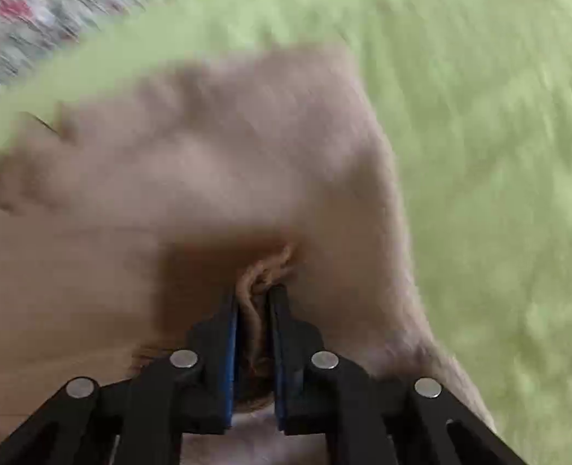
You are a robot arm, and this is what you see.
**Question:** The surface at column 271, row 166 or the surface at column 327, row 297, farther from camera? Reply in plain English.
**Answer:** The surface at column 271, row 166 is deeper.

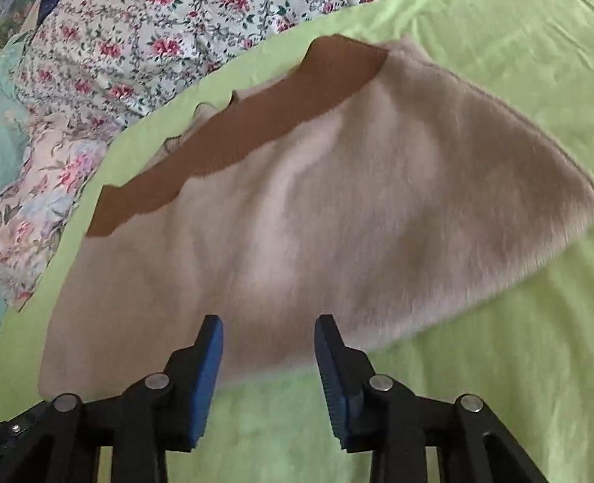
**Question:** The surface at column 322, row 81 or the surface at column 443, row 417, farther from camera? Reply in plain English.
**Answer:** The surface at column 322, row 81 is deeper.

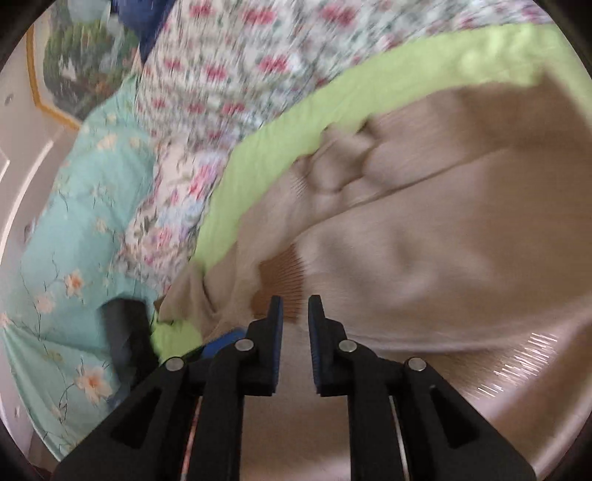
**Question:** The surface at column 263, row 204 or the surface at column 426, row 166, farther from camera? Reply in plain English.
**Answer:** The surface at column 263, row 204 is deeper.

